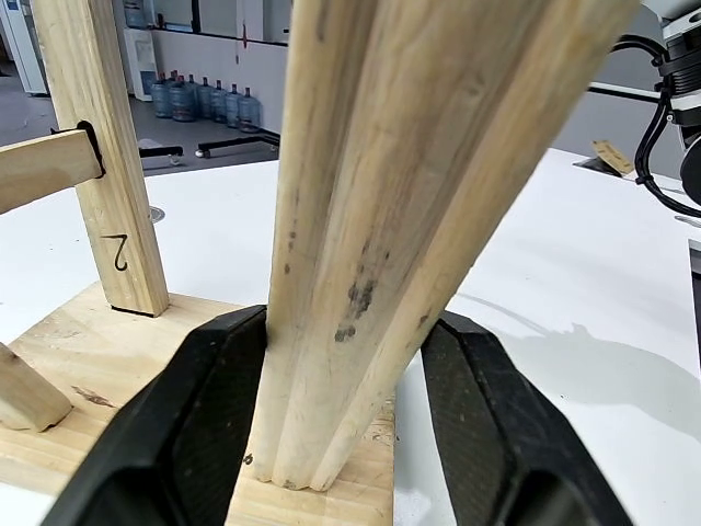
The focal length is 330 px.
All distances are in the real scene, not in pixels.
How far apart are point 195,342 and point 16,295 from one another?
1.041ft

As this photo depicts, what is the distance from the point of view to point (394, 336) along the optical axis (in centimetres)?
8.0

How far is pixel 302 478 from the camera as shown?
0.470ft

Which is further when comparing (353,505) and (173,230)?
(173,230)

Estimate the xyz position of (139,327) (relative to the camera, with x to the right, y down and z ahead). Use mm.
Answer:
(-147, 28, 232)

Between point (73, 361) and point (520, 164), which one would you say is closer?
point (520, 164)

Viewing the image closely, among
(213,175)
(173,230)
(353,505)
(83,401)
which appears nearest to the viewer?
(353,505)

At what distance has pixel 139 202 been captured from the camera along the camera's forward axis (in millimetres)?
207

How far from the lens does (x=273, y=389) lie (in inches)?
4.08

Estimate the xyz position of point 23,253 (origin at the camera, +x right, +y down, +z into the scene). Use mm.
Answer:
(-317, -33, 320)

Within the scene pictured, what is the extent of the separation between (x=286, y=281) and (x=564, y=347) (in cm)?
31.1

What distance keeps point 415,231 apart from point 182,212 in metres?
0.45

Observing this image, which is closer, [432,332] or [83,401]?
[432,332]

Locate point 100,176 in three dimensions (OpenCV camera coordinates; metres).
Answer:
(-0.142, -0.063, 0.189)

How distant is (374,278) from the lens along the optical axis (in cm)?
7.0

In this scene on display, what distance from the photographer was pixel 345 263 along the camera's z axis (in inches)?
2.72

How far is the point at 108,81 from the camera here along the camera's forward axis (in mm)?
166

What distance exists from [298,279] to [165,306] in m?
0.21

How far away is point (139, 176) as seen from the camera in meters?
0.20

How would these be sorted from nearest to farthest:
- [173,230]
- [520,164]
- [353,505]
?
1. [520,164]
2. [353,505]
3. [173,230]

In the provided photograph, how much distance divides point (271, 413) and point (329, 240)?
0.243ft

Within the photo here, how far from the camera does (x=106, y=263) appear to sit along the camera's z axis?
22.5cm

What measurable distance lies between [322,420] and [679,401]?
32.1 centimetres
